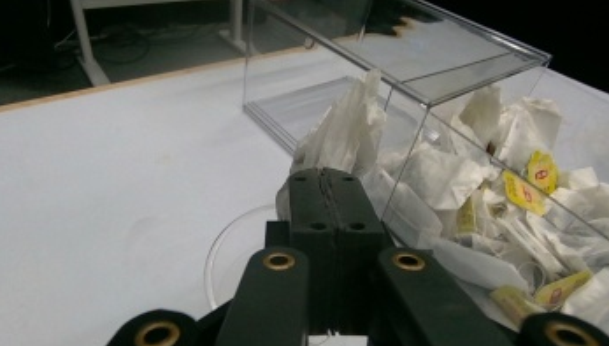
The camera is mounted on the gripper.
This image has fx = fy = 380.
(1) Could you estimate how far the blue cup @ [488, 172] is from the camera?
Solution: I don't see the blue cup anywhere in the frame.
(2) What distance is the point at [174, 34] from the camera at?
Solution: 1967 millimetres
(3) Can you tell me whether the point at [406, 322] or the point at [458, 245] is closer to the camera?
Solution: the point at [406, 322]
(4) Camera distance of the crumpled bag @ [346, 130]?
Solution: 146 millimetres
